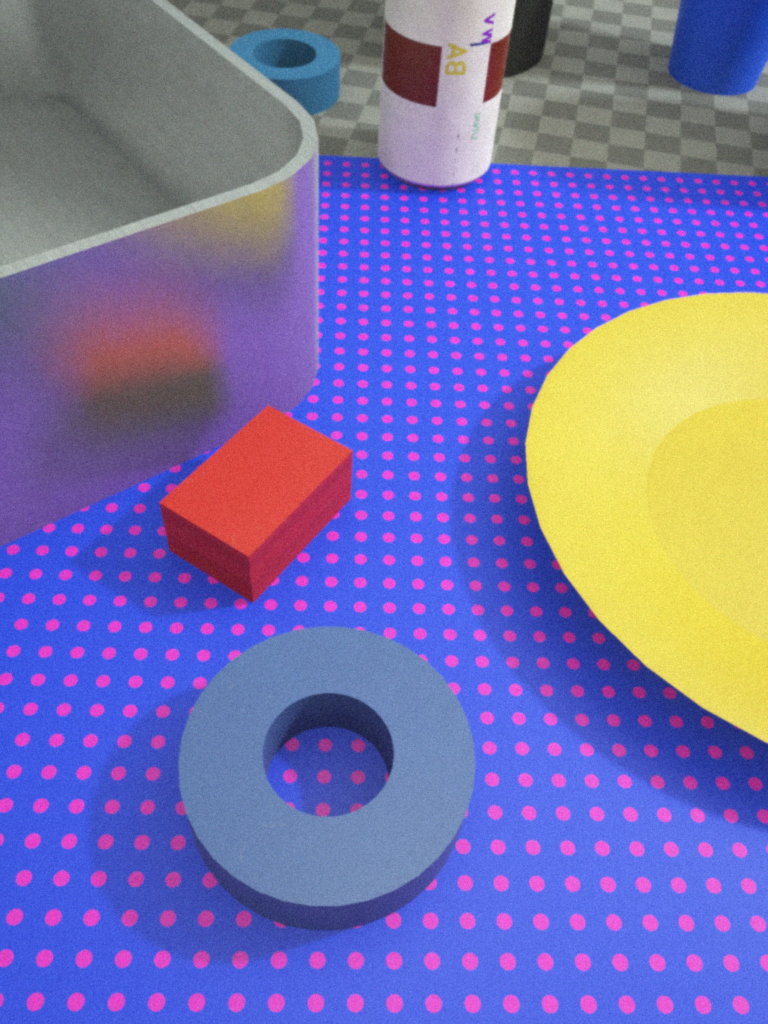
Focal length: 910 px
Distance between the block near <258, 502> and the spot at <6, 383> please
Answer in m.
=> 0.075 m
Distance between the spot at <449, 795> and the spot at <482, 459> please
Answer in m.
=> 0.130 m
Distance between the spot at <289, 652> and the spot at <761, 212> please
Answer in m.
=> 0.322 m
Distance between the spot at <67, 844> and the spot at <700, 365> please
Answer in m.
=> 0.261 m
